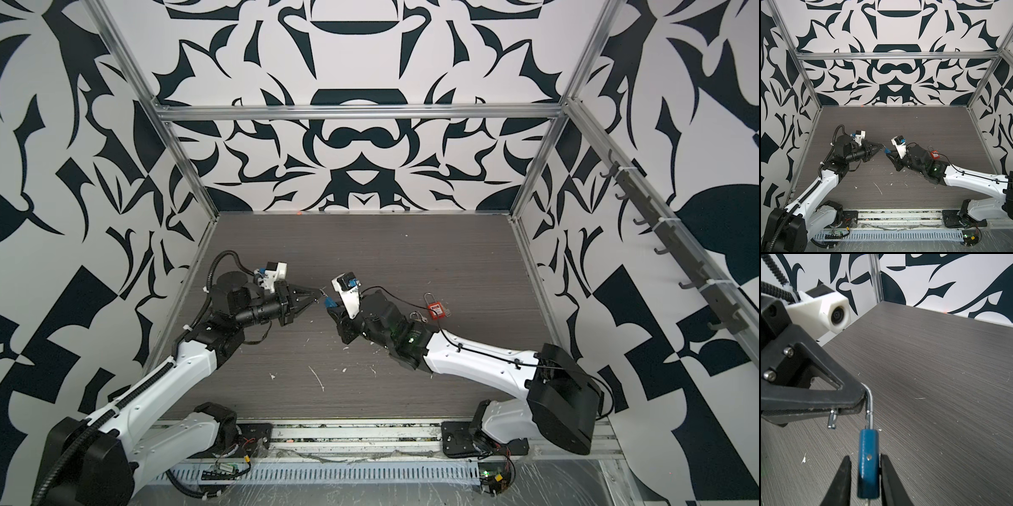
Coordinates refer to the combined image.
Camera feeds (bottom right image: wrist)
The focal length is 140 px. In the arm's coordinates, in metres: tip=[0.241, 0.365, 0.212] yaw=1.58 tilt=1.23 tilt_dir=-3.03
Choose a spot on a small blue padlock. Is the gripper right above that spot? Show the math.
Small blue padlock: at (868, 472)
Spot straight below the gripper: (864, 462)
Offset right in the picture ≈ 0.006 m
Offset up in the picture ≈ -0.009 m
Picture right, in the arm's axes = (cos(yaw), sin(yaw)) = (cos(1.58), sin(1.58)) = (-0.009, 1.000)
Picture up, in the arm's axes = (-sin(yaw), cos(yaw)) = (-1.000, -0.009)
Move = offset right × picture right + offset up × picture up = 0.006 × (-0.009, 1.000) + (-0.009) × (-1.000, -0.009) = (0.009, 0.006) m
Goal = tip + move = (0.241, 0.365) + (0.009, 0.006) = (0.250, 0.371) m
Distance to move = √(0.009² + 0.006²) = 0.011 m
Lined up (within 0.02 m)? 0.011 < 0.02, so yes
